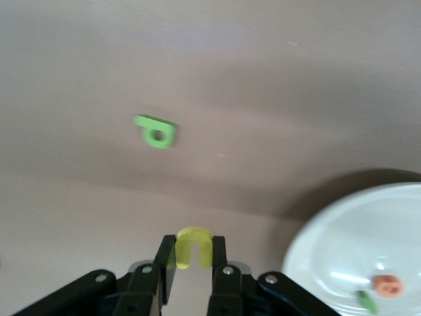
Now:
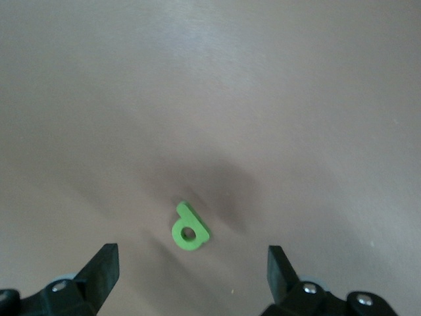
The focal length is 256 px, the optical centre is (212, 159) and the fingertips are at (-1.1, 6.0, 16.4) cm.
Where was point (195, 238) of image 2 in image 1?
[165, 134]
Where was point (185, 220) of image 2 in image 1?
[150, 127]
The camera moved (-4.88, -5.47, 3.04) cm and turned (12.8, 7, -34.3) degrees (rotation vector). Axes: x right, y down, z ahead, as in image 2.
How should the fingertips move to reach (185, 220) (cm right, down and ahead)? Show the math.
Same point in image 1: (150, 127)
Lens distortion: small
Corrected for the turn = (150, 127) rotated by (-12.8, -7, 34.3) degrees = (132, 142)
Disparity in y = 142 - 220 = -78 px
Pixels from centre = 142 - 159 = -17 px
Depth = (focal length · move down - pixels from centre · move ahead) / disparity = (256 · (-5.47) - (-17) · 3.04) / (-78) = (-1400.32 - (-51.68)) / (-78) = -1348.64 / (-78) = 17.3 cm
Right of the camera = (x - centre x) · depth / focal length = (185 - 212) · 17.3 / 256 = -1.8 cm
Down from the camera = (y - centre y) · depth / focal length = (220 - 159) · 17.3 / 256 = 4.1 cm
From the fingertips = (right, down, depth) - fingertips = (-1.8, 4.1, 17.3) - (-1.1, 6.0, 16.4) = (-0.7, -1.9, 0.9) cm
Would closing now pinch that exact spot? maybe
